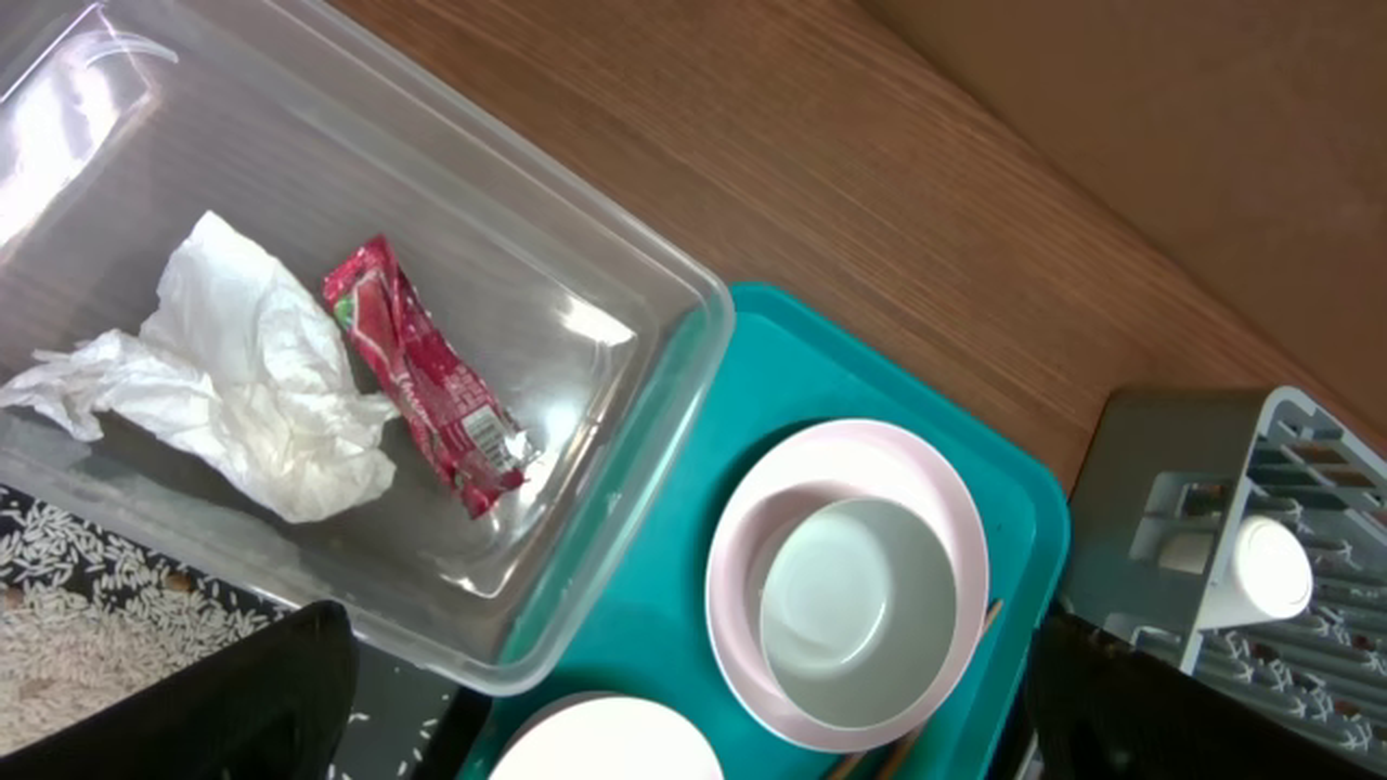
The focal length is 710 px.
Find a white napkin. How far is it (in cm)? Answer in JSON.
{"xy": [228, 380], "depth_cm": 28.4}
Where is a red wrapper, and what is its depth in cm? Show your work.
Pixel: (464, 432)
Edge pixels: (345, 264), (506, 490)
Size in the image = sqrt((506 - 345)^2 + (490 - 264)^2) = 277 px
Real size: about 12.7 cm
Depth = focal length * real size / size in the image = 710 * 12.7 / 277 = 32.6 cm
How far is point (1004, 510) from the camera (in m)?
0.464
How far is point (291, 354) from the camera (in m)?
0.305
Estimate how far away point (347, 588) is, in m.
0.321
